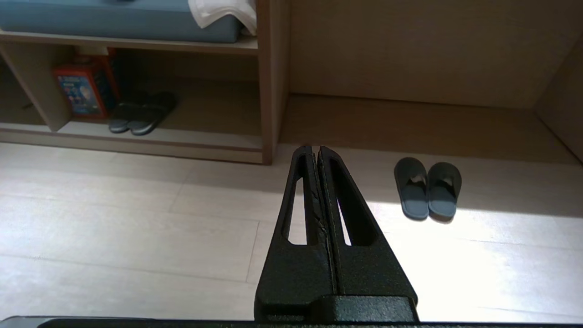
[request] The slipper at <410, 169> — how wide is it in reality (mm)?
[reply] Maybe 92 mm.
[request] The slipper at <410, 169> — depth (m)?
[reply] Approximately 1.025 m.
